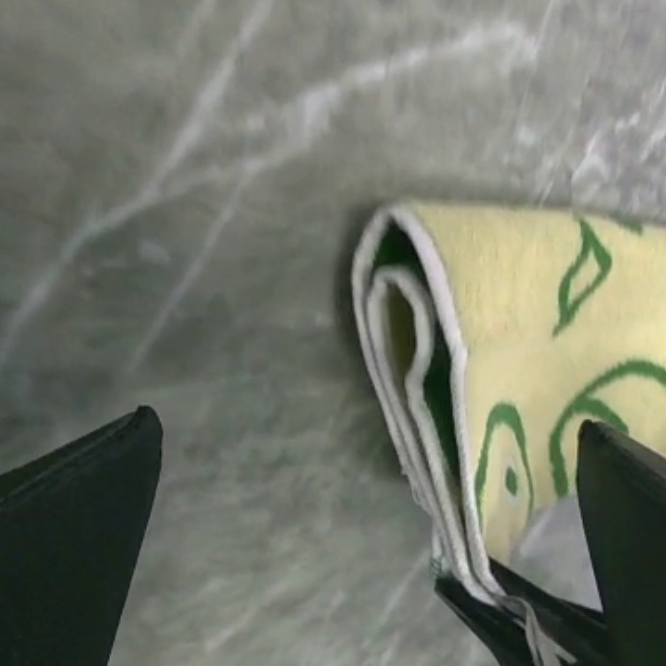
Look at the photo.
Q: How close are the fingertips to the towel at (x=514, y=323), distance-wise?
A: 11.3 centimetres
